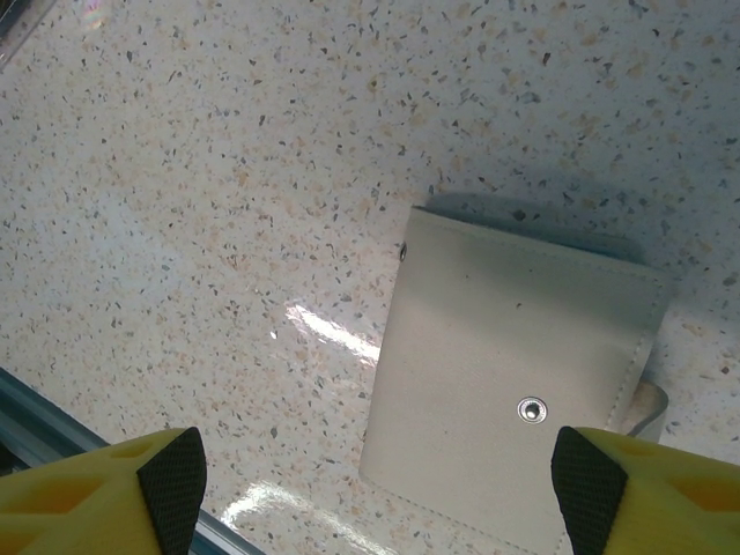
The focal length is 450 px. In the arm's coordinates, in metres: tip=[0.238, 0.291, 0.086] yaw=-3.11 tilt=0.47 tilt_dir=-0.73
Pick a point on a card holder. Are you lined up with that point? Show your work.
Card holder: at (509, 394)
Where the gripper would land: (441, 362)
Error right in the picture ≈ 0.022 m
Error up in the picture ≈ -0.009 m
Picture right, in the arm's axes = (cos(yaw), sin(yaw)) = (cos(-3.11), sin(-3.11)) = (-1.000, -0.032)
Picture up, in the arm's axes = (-sin(yaw), cos(yaw)) = (0.032, -1.000)
Move = error right · picture right + error up · picture up = 0.022 · (-1.000, -0.032) + (-0.009) · (0.032, -1.000) = (-0.022, 0.008) m
Target = tip + move = (0.238, 0.291) + (-0.022, 0.008) = (0.216, 0.299) m
Length of the move = √((-0.022)² + 0.008²) = 0.023 m
Lined up (within 0.02 m)? 0.023 ≥ 0.02, so no
